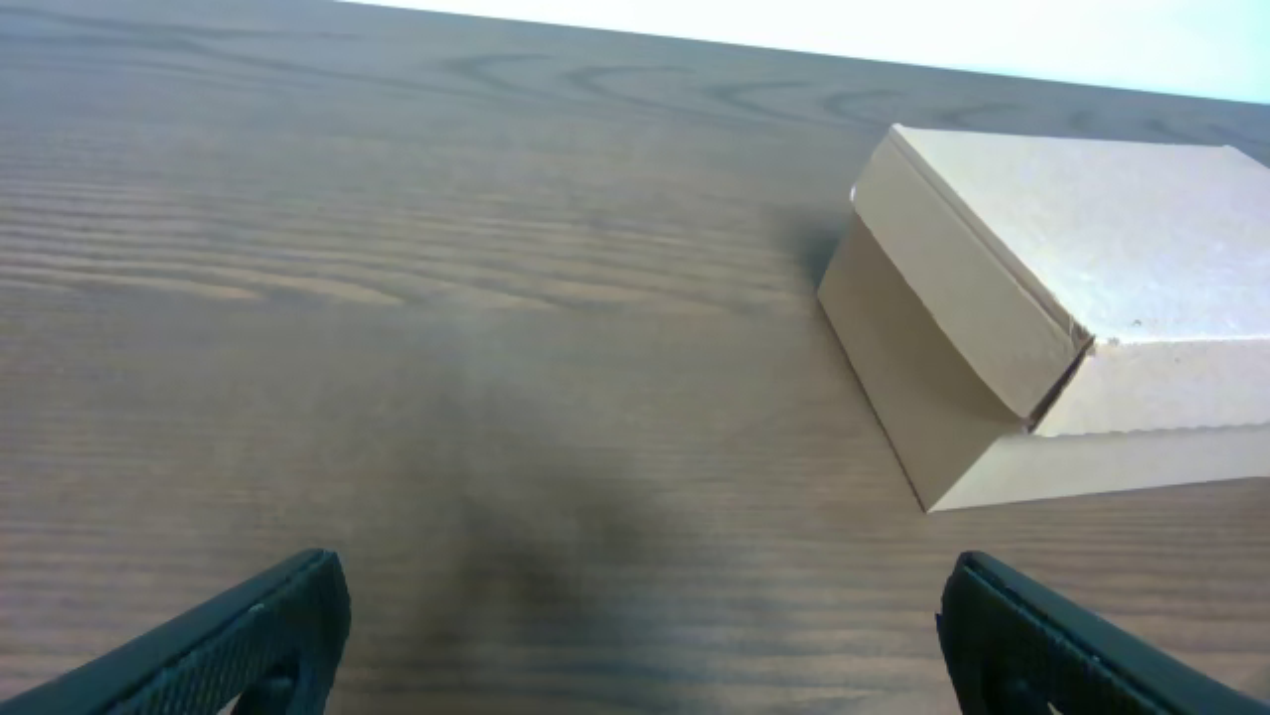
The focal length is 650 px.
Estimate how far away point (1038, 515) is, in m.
0.273
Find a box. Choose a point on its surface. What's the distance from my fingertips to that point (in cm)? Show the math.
Where the fingertips would meet: at (633, 587), depth ≈ 9.5 cm
Box: at (1046, 285), depth ≈ 20.2 cm
Ahead = object depth - fingertip depth = 20.2 - 9.5 = 10.7 cm
Right of the fingertips ≈ 13.0 cm
Down from the fingertips ≈ -5.7 cm
Total distance = sqrt(ahead^2 + right^2 + down^2) = sqrt(10.7^2 + 13.0^2 + (-5.7)^2) = 17.8 cm
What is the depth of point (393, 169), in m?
0.374
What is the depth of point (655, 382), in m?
0.293
